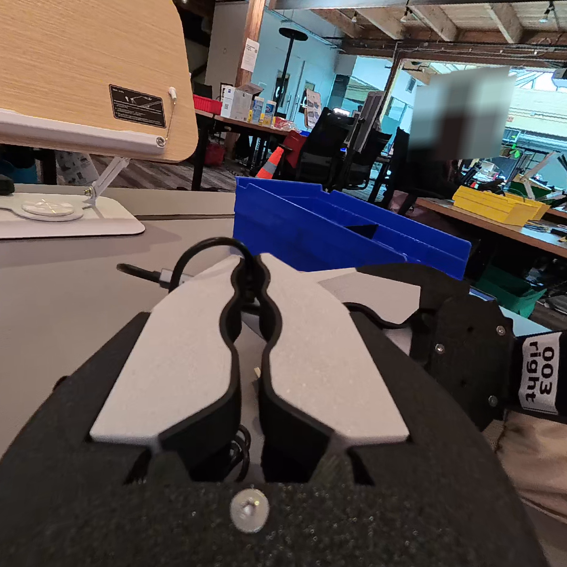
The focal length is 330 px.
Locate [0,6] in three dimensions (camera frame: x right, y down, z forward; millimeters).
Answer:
(-274, -267, 289)

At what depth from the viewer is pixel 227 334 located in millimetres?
91

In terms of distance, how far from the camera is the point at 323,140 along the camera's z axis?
297.7 cm

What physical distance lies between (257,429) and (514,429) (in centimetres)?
17.5

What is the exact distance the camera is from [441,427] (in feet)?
0.22

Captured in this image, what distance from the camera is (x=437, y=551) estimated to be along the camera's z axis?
0.05m

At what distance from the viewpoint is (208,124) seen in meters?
2.71

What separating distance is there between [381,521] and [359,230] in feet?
1.61

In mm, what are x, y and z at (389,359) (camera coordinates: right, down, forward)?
(25, 19, 83)

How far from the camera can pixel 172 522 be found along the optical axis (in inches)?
1.82

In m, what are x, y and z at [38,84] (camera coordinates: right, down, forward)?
(-0.253, -0.205, 0.312)

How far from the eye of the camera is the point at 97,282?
12.65 inches

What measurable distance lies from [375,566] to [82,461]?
50mm

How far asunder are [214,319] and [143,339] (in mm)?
20

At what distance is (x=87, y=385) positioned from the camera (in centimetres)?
6.9

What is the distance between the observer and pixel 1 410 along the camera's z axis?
0.588 ft

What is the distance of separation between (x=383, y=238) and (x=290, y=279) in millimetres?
477
